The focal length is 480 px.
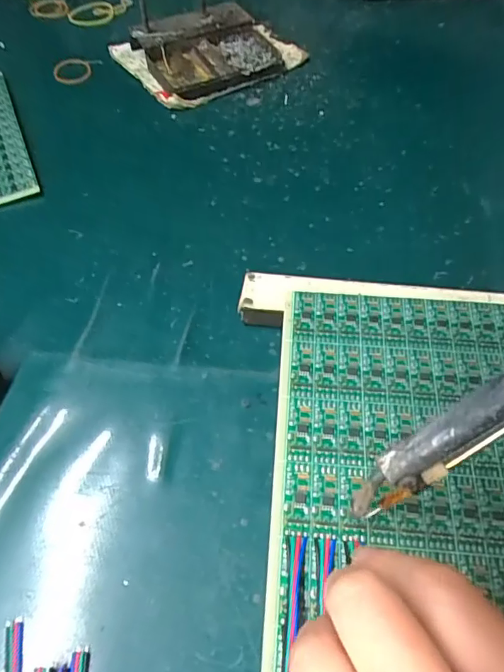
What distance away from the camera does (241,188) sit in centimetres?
35.9

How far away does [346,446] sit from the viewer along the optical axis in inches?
8.88

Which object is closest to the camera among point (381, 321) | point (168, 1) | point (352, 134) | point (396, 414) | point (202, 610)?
point (202, 610)

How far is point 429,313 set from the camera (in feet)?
0.863

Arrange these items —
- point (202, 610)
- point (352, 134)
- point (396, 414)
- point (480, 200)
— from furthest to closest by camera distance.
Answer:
point (352, 134) → point (480, 200) → point (396, 414) → point (202, 610)

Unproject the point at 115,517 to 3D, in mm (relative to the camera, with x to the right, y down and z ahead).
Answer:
(-65, 86, 229)

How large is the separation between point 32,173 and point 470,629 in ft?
1.217

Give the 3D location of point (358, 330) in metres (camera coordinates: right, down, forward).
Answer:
(0.057, -0.003, 0.260)

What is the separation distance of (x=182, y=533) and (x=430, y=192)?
0.291 metres

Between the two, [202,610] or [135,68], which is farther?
[135,68]

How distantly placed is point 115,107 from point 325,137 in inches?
7.15

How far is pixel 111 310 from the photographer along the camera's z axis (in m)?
0.296

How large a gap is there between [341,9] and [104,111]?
11.32 inches

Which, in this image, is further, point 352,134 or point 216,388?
point 352,134

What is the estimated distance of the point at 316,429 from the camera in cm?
23.0

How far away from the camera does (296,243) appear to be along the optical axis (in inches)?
12.95

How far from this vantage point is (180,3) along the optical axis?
0.561 metres

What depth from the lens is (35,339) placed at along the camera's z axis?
283 mm

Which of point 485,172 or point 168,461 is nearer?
point 168,461

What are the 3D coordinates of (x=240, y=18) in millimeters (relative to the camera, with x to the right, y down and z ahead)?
(-11, -301, 458)

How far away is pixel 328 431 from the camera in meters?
0.229

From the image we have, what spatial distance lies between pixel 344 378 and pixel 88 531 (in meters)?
0.143

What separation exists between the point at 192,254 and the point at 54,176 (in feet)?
0.429
